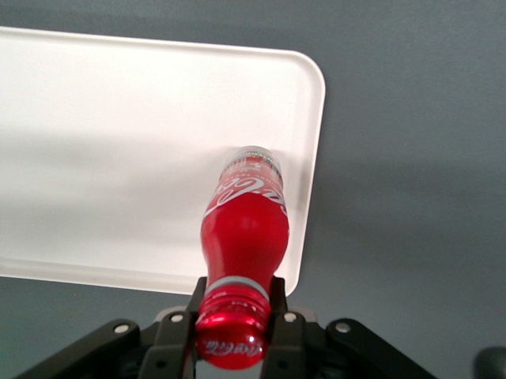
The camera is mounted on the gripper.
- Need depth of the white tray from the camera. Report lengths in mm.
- 310 mm.
